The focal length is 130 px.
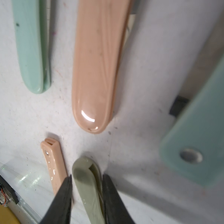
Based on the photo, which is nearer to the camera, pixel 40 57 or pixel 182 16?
pixel 182 16

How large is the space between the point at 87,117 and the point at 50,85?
38 millimetres

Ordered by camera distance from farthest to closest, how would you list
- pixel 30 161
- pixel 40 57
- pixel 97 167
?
pixel 30 161
pixel 97 167
pixel 40 57

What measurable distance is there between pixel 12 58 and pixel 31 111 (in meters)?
0.043

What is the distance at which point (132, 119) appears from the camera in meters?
0.066

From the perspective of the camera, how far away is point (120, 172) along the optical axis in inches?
3.37

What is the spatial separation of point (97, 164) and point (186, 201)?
0.169ft

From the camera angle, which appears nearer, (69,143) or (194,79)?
(194,79)

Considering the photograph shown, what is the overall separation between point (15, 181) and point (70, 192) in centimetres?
27.6

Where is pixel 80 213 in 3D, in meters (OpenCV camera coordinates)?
(-0.038, 0.112, 0.143)

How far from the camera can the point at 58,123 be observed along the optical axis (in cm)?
9.2

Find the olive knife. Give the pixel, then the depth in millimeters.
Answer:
[82,170], 89 millimeters

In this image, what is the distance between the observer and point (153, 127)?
63mm

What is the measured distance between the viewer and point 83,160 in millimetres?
92

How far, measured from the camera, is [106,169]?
0.090m

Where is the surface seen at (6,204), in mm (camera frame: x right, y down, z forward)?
(-348, 288, 353)

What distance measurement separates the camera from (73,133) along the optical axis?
9.0 cm

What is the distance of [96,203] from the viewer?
0.096 meters
